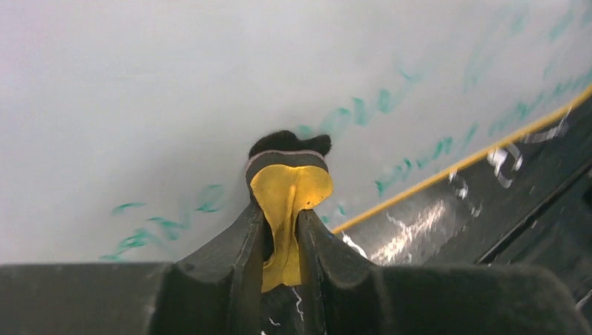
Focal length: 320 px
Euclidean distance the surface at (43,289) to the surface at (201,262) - 4.8 centimetres
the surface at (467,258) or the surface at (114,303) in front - The surface at (114,303)
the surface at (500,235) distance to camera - 26.8 centimetres
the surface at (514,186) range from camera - 27.6 centimetres
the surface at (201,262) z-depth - 7.7 centimetres
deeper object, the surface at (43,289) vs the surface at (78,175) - The surface at (78,175)
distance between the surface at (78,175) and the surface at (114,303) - 10.7 centimetres
